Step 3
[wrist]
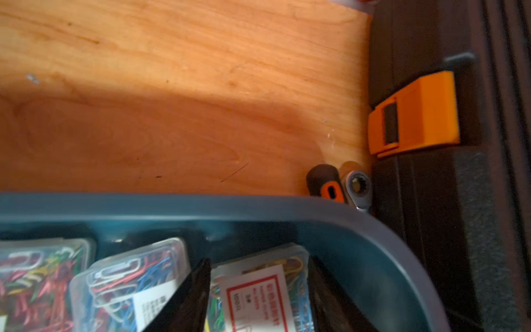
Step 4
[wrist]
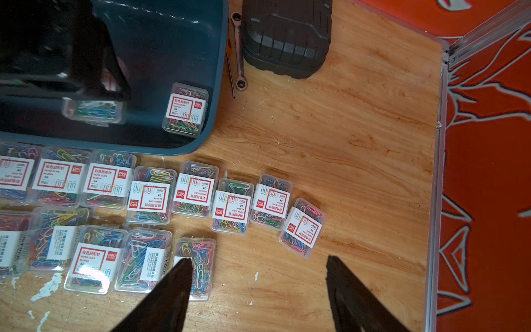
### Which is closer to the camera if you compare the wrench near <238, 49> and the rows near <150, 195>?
the rows

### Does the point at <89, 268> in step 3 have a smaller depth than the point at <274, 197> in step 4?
yes

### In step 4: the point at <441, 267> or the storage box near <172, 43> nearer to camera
the storage box near <172, 43>

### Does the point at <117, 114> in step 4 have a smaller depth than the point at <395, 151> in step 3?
no

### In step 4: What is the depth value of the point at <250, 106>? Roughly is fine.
317mm

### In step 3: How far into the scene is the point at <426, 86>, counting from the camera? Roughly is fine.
99mm

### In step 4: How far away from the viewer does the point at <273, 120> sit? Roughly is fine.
321mm

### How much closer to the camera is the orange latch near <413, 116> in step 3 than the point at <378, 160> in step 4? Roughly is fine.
239mm

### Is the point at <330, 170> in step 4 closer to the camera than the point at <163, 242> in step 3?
no

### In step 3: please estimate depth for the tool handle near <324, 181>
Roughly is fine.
126mm

